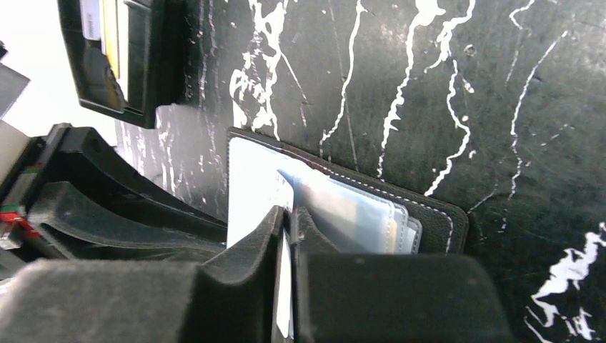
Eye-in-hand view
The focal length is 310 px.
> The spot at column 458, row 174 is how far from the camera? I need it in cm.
9.7 centimeters
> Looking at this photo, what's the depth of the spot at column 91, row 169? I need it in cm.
17.2 centimeters
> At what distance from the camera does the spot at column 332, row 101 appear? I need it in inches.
5.4 inches
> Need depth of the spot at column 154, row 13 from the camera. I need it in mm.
224 millimeters
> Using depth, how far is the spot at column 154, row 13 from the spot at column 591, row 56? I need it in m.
0.249 meters
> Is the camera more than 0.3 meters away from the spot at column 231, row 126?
no
